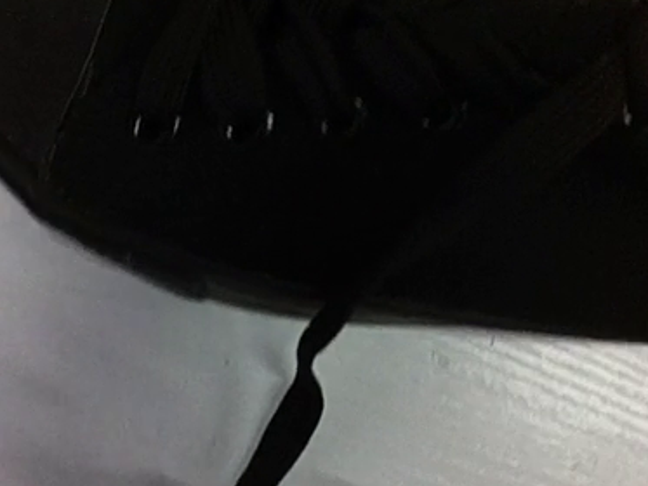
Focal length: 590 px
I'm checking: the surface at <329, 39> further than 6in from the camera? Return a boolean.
false

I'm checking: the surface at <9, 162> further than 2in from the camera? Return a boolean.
true

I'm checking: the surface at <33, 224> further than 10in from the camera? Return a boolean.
false

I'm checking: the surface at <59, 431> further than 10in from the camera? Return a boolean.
false

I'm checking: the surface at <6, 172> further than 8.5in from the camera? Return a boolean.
false

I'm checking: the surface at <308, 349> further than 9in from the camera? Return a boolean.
false

